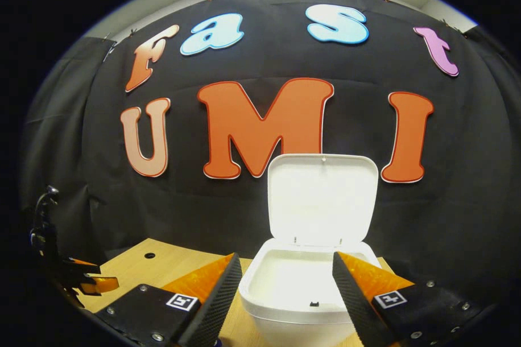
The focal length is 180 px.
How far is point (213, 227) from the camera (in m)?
0.575
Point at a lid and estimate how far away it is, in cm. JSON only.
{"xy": [321, 184], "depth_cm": 28.9}
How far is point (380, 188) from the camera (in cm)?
45.5
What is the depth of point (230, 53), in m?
0.354
